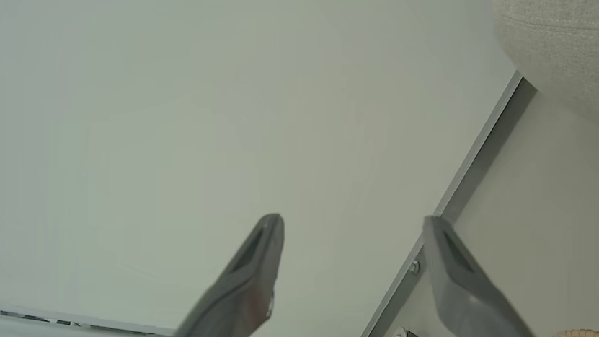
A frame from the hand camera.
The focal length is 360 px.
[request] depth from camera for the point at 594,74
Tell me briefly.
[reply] 22.1 cm.
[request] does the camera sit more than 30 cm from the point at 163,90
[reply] Yes
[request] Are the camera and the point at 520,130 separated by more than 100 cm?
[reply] No
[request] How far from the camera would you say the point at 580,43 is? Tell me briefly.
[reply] It's about 21.9 cm away.
